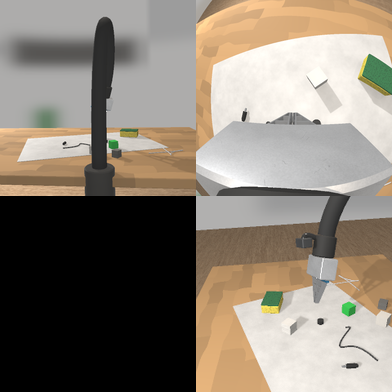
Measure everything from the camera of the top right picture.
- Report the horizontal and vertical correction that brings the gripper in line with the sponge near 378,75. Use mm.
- right 182 millimeters, up 67 millimeters
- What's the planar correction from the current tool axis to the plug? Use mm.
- left 136 millimeters, down 47 millimeters
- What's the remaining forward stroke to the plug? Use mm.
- roughly 113 millimeters
